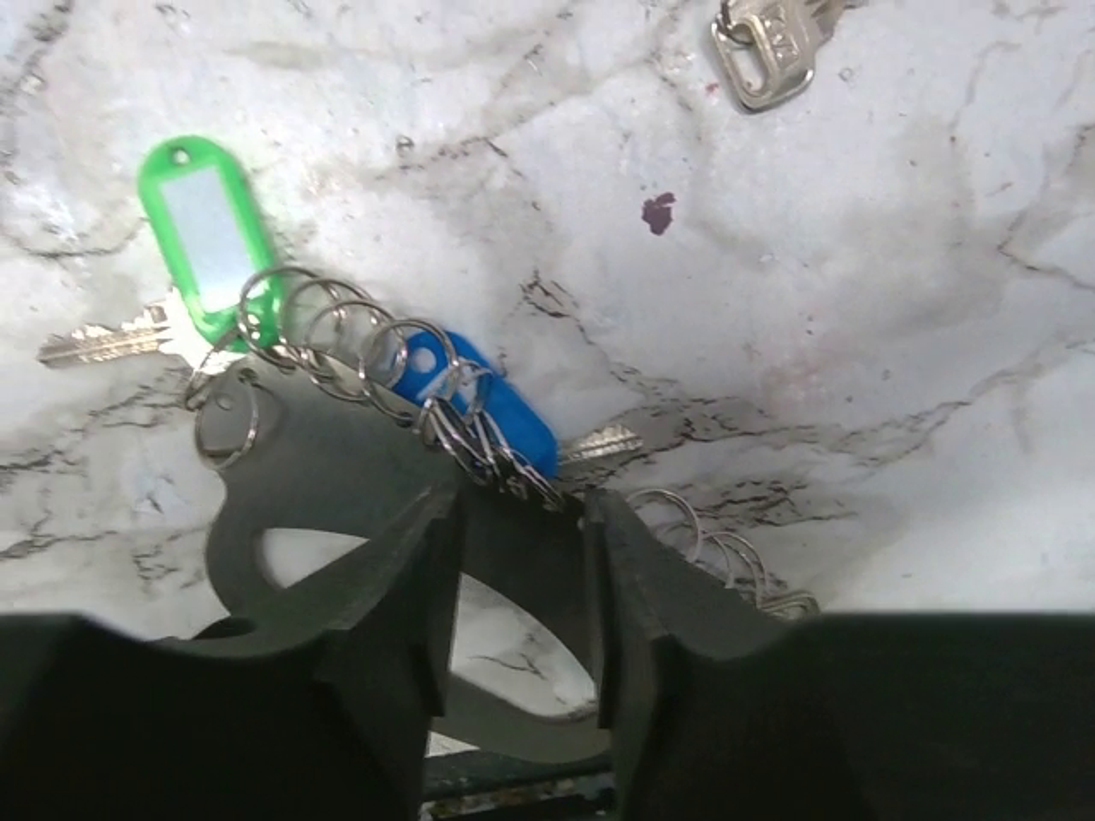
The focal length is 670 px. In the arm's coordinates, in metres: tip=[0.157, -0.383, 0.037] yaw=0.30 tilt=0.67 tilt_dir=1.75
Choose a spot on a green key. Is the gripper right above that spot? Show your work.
Green key: pixel (202, 231)
Going straight down, the gripper lands at: (519, 483)
Offset right in the image ≈ -0.070 m
Offset up in the image ≈ 0.059 m
Image right, in the arm's axes = (cos(yaw), sin(yaw)) = (cos(0.30), sin(0.30)) = (0.955, 0.296)
Image up, in the arm's axes = (-sin(yaw), cos(yaw)) = (-0.296, 0.955)
Move = offset right * image right + offset up * image up = -0.070 * (0.955, 0.296) + 0.059 * (-0.296, 0.955) = (-0.084, 0.036) m
New position = tip + move = (0.157, -0.383) + (-0.084, 0.036) = (0.073, -0.347) m
Length of the move = sqrt((-0.084)^2 + 0.036^2) = 0.091 m
Lined up (within 0.02 m)? 0.091 >= 0.02, so no
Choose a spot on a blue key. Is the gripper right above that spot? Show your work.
Blue key: pixel (491, 406)
Going straight down, the gripper lands at: (519, 483)
Offset right in the image ≈ -0.007 m
Offset up in the image ≈ 0.019 m
Image right, in the arm's axes = (cos(yaw), sin(yaw)) = (cos(0.30), sin(0.30)) = (0.955, 0.296)
Image up, in the arm's axes = (-sin(yaw), cos(yaw)) = (-0.296, 0.955)
Move = offset right * image right + offset up * image up = -0.007 * (0.955, 0.296) + 0.019 * (-0.296, 0.955) = (-0.012, 0.016) m
New position = tip + move = (0.157, -0.383) + (-0.012, 0.016) = (0.145, -0.367) m
Length of the move = sqrt((-0.012)^2 + 0.016^2) = 0.02000 m
Lined up (within 0.02 m)? 0.02000 >= 0.02, so no
